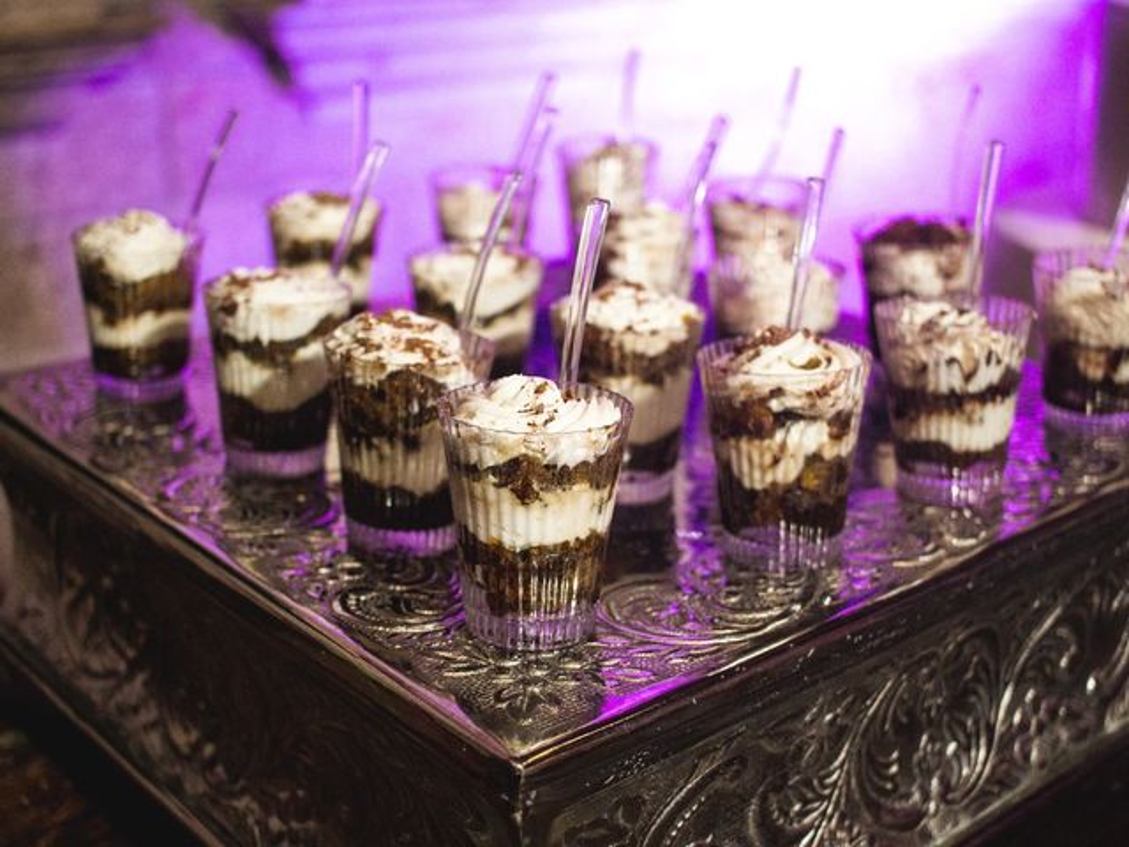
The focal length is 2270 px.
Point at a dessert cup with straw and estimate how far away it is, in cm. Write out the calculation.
Pixel: (535, 487)
Endpoints: (517, 650), (595, 202)
Span in pixels = sqrt((595 - 517)**2 + (650 - 202)**2) = 455 px
Physical span ~ 11.3 cm
Distance from the camera = focal length * physical span / span in pixels = 2270 * 11.3 / 455 = 56.4 cm
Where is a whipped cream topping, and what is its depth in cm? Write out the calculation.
Pixel: (537, 422)
Endpoints: (454, 413), (616, 429)
Span in pixels = sqrt((616 - 454)**2 + (429 - 413)**2) = 163 px
Physical span ~ 4.1 cm
Distance from the camera = focal length * physical span / span in pixels = 2270 * 4.1 / 163 = 57.1 cm
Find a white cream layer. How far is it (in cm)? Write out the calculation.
Pixel: (530, 517)
Endpoints: (454, 509), (611, 517)
Span in pixels = sqrt((611 - 454)**2 + (517 - 509)**2) = 157 px
Physical span ~ 3.9 cm
Distance from the camera = focal length * physical span / span in pixels = 2270 * 3.9 / 157 = 56.4 cm
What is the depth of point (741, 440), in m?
0.618
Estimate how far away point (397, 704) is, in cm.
55.2
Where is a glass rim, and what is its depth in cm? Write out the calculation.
Pixel: (485, 383)
Endpoints: (438, 406), (634, 412)
Span in pixels = sqrt((634 - 438)**2 + (412 - 406)**2) = 196 px
Physical span ~ 5.0 cm
Distance from the camera = focal length * physical span / span in pixels = 2270 * 5.0 / 196 = 57.9 cm
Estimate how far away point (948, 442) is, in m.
0.665
